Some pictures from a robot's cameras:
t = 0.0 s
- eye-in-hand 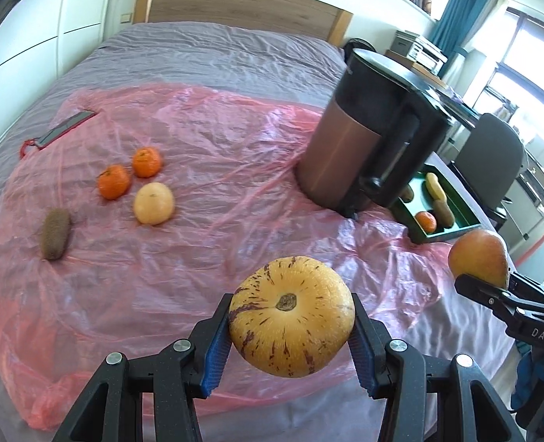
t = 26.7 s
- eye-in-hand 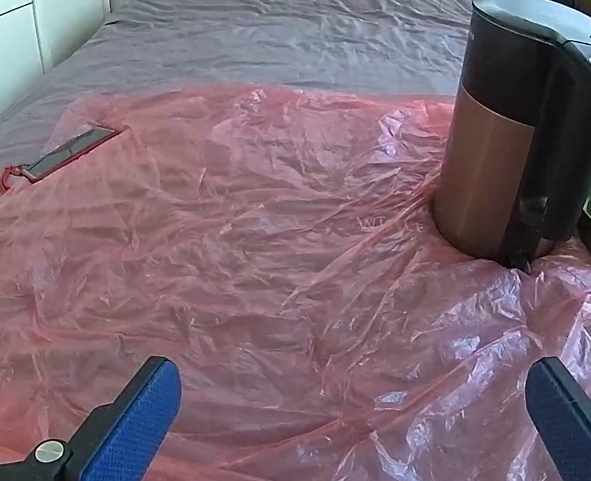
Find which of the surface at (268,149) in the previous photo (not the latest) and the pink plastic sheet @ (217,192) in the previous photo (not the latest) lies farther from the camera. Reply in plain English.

Checking the surface at (268,149) in the previous photo (not the latest) against the pink plastic sheet @ (217,192) in the previous photo (not the latest), the farther from the camera turns out to be the surface at (268,149) in the previous photo (not the latest).

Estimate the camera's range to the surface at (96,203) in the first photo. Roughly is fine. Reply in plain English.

Looking through the camera, the surface at (96,203) in the first photo is about 26 cm away.

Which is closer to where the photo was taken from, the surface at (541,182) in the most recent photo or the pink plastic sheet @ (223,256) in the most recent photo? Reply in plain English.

Out of the surface at (541,182) in the most recent photo and the pink plastic sheet @ (223,256) in the most recent photo, closest to the camera is the surface at (541,182) in the most recent photo.

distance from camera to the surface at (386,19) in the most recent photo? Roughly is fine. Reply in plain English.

In camera coordinates, the surface at (386,19) in the most recent photo has a depth of 114 cm.

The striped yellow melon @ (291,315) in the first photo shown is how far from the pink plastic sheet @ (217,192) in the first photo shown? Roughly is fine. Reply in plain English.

The direct distance between the pink plastic sheet @ (217,192) in the first photo shown and the striped yellow melon @ (291,315) in the first photo shown works out to 25 cm.

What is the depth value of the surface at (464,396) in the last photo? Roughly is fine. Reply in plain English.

In camera coordinates, the surface at (464,396) in the last photo has a depth of 25 cm.

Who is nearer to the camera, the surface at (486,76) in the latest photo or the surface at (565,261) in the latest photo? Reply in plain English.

Comparing how far the surface at (486,76) in the latest photo and the surface at (565,261) in the latest photo are from the camera, the nearer is the surface at (486,76) in the latest photo.

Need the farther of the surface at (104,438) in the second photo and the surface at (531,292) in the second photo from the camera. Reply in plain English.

Of the two, the surface at (104,438) in the second photo and the surface at (531,292) in the second photo, the farther is the surface at (531,292) in the second photo.

